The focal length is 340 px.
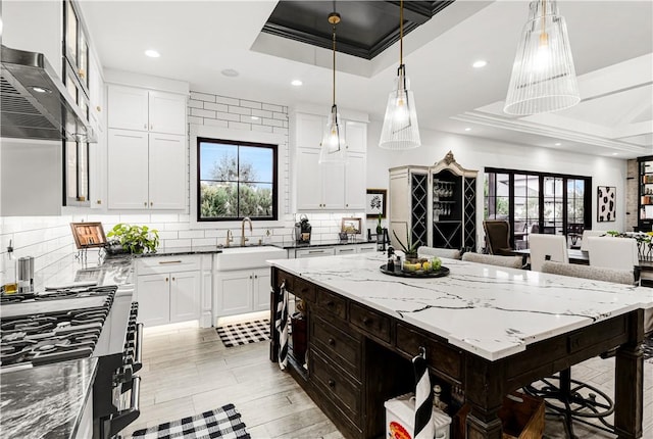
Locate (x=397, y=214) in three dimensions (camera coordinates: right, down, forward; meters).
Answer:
(1.17, -0.08, 5.60)

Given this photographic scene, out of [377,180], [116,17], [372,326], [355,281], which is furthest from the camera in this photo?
[377,180]

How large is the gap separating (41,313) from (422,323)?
152cm

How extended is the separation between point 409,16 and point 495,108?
3490mm

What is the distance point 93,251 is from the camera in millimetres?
3414

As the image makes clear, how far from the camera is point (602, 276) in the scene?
2.27 meters

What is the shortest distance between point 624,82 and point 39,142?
22.7 feet

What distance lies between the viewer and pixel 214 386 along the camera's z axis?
8.77ft

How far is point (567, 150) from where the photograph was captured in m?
8.11

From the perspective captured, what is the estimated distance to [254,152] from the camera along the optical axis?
189 inches

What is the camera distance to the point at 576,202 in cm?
852

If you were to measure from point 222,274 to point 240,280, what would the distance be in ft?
0.73

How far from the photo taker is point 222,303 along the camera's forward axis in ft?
13.1

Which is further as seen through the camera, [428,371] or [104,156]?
[104,156]

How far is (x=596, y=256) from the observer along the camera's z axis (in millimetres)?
3748

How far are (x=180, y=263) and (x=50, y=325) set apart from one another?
2.71 meters

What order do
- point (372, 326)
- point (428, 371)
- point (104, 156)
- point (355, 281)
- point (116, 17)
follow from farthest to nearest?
point (104, 156) → point (116, 17) → point (355, 281) → point (372, 326) → point (428, 371)

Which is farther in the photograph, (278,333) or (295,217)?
(295,217)

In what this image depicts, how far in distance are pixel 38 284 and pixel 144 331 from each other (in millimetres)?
2049

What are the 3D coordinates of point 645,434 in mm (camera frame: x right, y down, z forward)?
(1932, 1301, 2061)

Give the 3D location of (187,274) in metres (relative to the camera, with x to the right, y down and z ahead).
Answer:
(-1.58, 0.62, 3.86)

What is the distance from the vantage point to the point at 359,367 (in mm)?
1911

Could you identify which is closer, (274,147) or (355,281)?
(355,281)
